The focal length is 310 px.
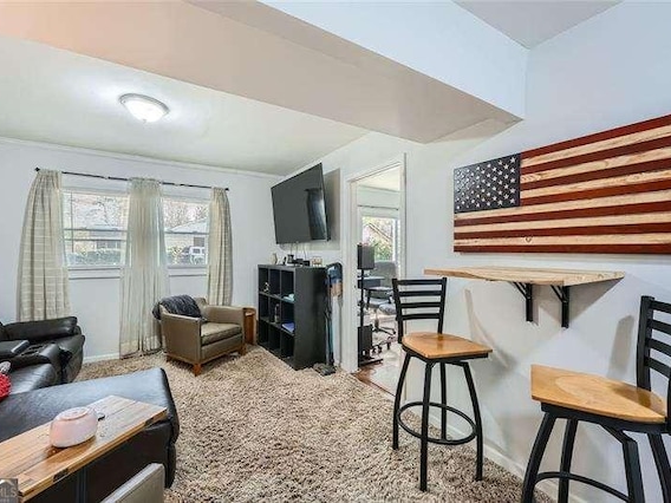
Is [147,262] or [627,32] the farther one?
[147,262]

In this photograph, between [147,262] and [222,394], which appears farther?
[147,262]

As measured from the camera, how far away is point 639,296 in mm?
1409

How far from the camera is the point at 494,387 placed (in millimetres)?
1963

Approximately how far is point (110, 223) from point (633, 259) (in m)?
4.69

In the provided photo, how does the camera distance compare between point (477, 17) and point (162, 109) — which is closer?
point (477, 17)

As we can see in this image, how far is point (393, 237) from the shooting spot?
6221 mm

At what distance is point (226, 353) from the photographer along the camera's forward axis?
11.5 ft

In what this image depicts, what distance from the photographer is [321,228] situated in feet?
11.5

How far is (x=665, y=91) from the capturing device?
136cm

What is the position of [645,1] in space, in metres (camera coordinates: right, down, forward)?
(1.34, -1.09, 1.42)

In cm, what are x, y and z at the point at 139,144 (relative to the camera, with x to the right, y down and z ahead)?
(-219, -119, 339)

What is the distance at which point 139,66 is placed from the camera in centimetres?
140

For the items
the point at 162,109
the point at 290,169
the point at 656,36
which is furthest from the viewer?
the point at 290,169

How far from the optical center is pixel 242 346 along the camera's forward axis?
3.75 metres

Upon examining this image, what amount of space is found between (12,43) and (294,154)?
8.07 feet

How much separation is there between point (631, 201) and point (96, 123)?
3.90 meters

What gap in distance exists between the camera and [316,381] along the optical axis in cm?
305

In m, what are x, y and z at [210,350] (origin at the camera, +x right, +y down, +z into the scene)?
(-1.33, 1.05, 3.26)

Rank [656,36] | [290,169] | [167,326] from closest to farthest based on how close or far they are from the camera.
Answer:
[656,36] < [167,326] < [290,169]

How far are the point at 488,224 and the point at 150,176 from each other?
3.93 metres

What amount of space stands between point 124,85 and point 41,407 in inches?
81.9

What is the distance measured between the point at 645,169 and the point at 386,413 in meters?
2.14
